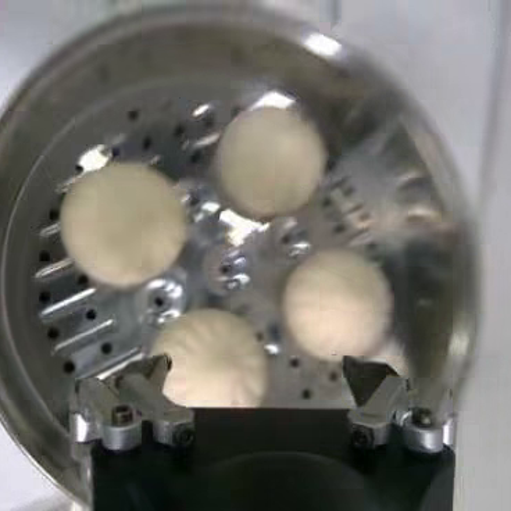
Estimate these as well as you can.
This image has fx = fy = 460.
the round cream-white dough bun located at 124,221 width estimate:
7.4 centimeters.
the round cream-white dough bun located at 124,221 camera depth:
26.3 centimeters.
